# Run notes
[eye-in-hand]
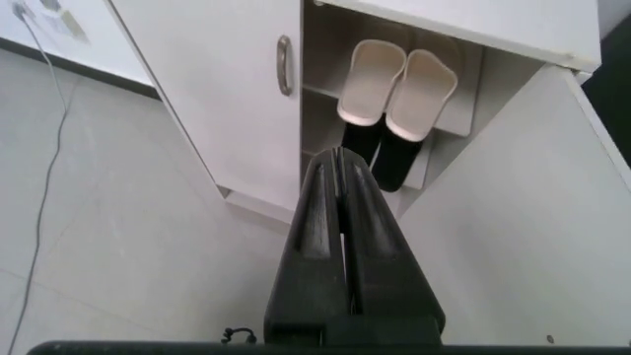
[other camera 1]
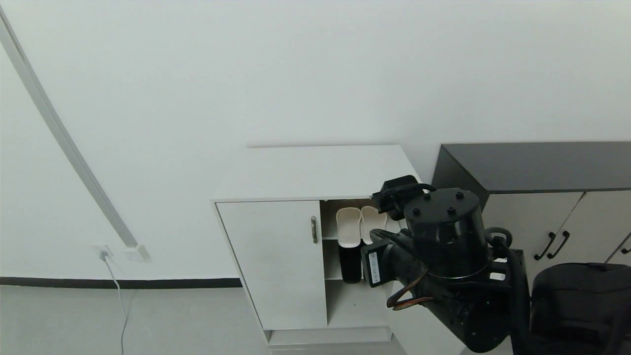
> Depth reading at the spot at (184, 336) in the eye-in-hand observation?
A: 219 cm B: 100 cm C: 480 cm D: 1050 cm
B
